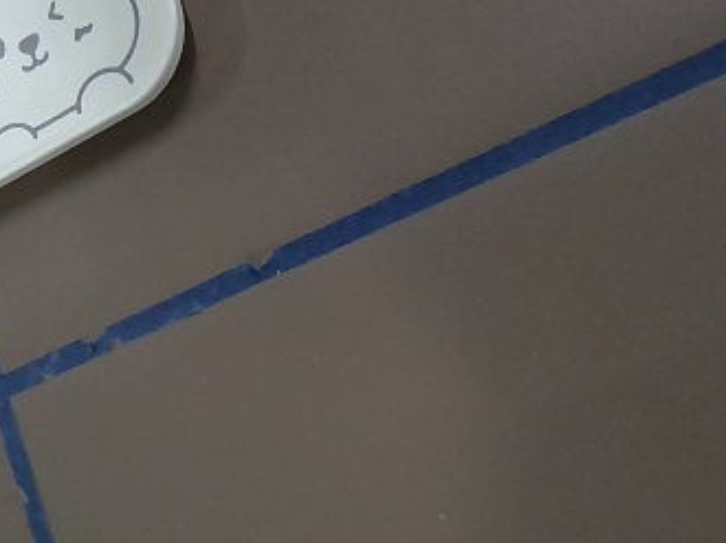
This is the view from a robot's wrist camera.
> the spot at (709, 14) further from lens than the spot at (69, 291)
no
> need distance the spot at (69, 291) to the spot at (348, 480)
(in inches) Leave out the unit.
5.5
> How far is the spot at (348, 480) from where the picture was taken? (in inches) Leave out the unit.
14.6
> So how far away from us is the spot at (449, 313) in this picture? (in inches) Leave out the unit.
14.1
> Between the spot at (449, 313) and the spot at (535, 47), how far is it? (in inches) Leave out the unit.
3.8
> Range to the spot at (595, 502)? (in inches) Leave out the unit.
13.4
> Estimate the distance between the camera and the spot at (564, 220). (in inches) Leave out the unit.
13.6
